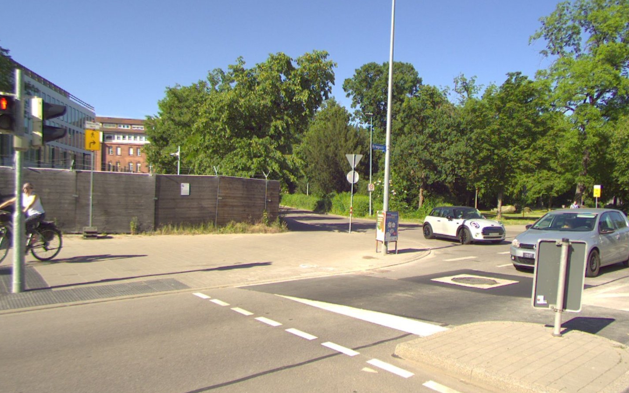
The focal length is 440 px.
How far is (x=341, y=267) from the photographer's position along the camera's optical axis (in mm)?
10427

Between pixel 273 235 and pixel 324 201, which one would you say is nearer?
pixel 273 235

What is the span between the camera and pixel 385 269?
1036cm

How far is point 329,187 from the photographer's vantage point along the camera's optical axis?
52280 mm

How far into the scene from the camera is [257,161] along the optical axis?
714 inches

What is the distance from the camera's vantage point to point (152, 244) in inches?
506

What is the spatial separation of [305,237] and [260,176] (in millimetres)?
4289

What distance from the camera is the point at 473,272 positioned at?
9.67 meters

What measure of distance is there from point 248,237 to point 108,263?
6.39m

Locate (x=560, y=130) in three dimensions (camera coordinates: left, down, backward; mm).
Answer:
(-19158, -4962, -33795)

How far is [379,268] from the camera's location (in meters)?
10.6

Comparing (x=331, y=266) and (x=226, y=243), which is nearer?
(x=331, y=266)

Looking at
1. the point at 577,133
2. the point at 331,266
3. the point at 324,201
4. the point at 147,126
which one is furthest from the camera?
the point at 147,126

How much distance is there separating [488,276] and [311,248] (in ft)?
18.3

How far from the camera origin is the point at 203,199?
1680 cm

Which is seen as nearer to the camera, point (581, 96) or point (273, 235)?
point (273, 235)

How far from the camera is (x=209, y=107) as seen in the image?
19.4m

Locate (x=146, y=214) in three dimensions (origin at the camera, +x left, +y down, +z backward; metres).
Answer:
(6.02, 0.63, -15.64)

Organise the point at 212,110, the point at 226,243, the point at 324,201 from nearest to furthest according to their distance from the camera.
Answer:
the point at 226,243 → the point at 212,110 → the point at 324,201

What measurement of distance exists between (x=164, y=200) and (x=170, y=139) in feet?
81.2

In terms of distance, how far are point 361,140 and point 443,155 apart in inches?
714

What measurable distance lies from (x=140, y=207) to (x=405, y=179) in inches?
1229

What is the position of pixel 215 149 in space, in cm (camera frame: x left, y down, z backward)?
(487, -222, -2147)
